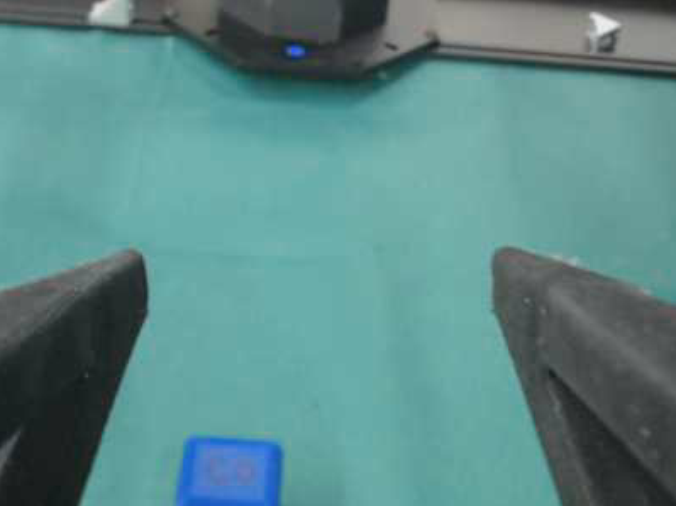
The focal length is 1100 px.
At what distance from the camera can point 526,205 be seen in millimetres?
660

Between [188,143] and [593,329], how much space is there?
0.573 meters

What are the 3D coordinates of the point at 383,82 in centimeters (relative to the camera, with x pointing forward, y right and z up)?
(75.6, 3.1, 11.8)

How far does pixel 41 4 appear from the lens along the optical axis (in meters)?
0.796

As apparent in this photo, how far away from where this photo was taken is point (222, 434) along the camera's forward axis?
1.613 ft

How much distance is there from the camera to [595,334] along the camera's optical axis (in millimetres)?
115

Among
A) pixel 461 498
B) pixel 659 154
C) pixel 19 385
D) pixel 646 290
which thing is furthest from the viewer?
pixel 659 154

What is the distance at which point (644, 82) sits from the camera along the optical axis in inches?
31.28

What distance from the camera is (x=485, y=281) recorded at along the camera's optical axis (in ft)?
1.968

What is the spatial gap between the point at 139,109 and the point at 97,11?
4.42 inches

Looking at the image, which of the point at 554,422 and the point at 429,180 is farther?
the point at 429,180

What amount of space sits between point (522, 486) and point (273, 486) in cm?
13.1

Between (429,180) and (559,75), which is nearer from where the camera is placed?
(429,180)

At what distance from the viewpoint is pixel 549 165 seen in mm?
695

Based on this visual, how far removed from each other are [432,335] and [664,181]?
226 millimetres

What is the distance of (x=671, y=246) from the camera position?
2.108 ft

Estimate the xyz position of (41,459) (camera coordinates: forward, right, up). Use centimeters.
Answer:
(12.7, -3.4, -2.4)

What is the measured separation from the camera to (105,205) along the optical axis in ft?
2.011

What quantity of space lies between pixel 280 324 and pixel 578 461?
430 mm

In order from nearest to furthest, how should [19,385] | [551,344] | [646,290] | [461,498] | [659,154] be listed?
[19,385], [551,344], [461,498], [646,290], [659,154]

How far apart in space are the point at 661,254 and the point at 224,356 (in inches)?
10.54

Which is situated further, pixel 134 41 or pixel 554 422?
pixel 134 41

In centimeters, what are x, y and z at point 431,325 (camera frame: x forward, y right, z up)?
(56.6, 4.8, -3.7)
